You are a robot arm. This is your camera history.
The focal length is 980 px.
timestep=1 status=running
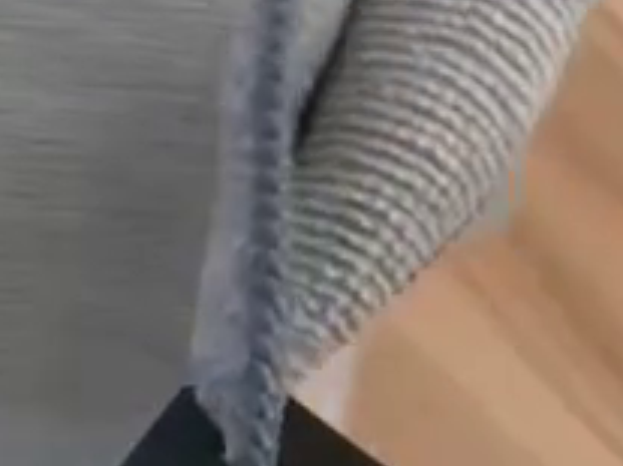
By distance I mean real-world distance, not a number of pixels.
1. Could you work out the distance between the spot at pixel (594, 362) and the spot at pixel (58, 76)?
Roughly 12.3 centimetres in a straight line.
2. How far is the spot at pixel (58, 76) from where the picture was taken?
Roughly 18.9 centimetres from the viewpoint.
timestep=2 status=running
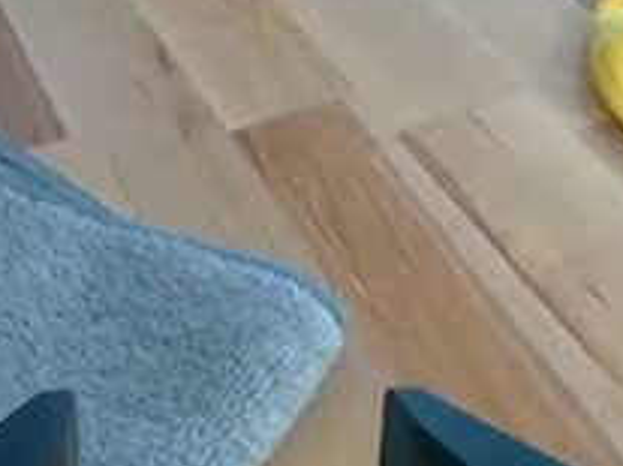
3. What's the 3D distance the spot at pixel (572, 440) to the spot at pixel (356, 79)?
Best guess: 13.5 centimetres.
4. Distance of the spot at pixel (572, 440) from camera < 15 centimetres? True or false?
False
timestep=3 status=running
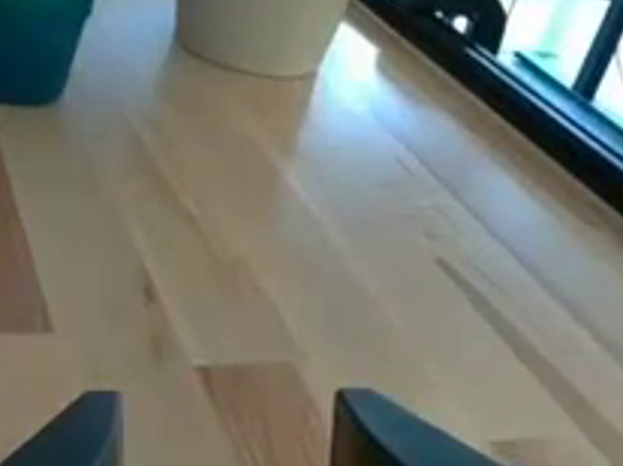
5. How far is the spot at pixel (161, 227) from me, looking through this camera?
It's 40.0 centimetres away.
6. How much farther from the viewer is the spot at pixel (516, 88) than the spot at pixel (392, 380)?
Looks like 26.8 centimetres.
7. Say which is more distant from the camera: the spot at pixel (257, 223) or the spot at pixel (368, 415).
Farther: the spot at pixel (257, 223)
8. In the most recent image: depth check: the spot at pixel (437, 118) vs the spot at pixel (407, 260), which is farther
The spot at pixel (437, 118).
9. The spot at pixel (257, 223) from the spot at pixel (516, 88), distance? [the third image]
~25.8 centimetres
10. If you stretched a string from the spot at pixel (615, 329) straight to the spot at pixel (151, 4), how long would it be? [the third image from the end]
My estimate is 11.4 centimetres.
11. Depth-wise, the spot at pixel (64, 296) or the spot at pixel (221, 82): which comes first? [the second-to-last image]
the spot at pixel (64, 296)
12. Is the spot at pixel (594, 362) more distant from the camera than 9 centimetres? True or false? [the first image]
True
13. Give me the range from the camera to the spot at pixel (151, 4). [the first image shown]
Roughly 19.3 centimetres.
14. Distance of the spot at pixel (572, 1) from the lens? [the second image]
34.8 centimetres or so.
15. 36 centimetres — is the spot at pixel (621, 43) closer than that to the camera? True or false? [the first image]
True
